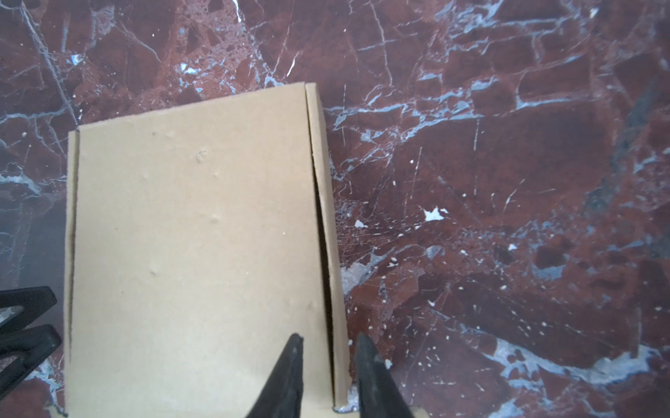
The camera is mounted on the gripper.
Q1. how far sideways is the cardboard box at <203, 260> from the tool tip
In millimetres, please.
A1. 66 millimetres to the left to line up with the cardboard box at <203, 260>.

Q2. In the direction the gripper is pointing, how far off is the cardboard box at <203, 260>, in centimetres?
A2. The cardboard box at <203, 260>: 3.8 centimetres.

